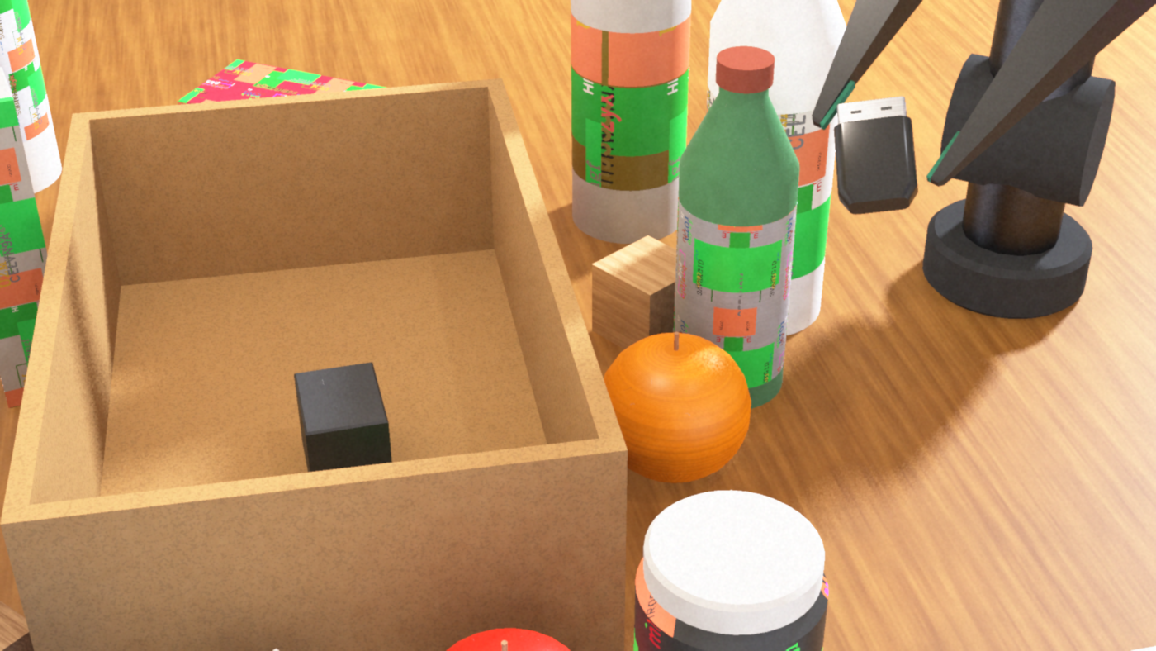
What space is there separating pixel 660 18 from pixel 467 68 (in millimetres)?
345

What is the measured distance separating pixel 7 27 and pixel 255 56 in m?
0.280

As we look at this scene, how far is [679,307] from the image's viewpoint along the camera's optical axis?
89.8 centimetres

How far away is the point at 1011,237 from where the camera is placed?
978mm

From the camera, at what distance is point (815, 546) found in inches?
23.42

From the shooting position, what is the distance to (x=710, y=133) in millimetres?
837

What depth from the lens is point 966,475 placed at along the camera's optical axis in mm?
863

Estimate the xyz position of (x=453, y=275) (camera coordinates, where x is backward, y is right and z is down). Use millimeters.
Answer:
(-1028, -80, -32)

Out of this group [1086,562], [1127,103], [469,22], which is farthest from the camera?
[469,22]

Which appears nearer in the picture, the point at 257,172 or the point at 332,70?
the point at 257,172

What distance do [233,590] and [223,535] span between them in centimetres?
3.1

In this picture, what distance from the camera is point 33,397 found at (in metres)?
0.722

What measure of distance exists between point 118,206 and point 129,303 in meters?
0.061

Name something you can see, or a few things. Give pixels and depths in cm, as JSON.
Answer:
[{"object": "jar", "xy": [731, 577], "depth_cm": 58.1}, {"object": "block", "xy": [342, 418], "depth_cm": 82.3}]

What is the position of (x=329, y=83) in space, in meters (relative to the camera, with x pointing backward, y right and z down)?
(-1.108, -0.172, -0.168)

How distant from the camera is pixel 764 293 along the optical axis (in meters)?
0.871

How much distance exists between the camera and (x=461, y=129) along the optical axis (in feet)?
3.289

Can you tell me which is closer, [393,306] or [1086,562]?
[1086,562]
